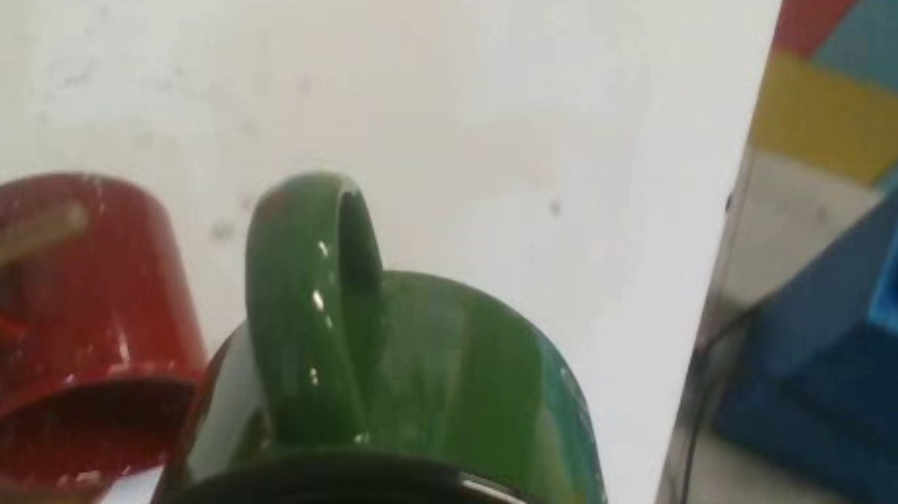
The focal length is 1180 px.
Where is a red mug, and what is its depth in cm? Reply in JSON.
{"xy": [77, 338], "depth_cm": 39.8}
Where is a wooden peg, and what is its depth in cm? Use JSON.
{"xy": [30, 236], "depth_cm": 37.2}
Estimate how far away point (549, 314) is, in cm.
58.0
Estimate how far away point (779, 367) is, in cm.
105.7
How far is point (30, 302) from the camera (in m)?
0.40
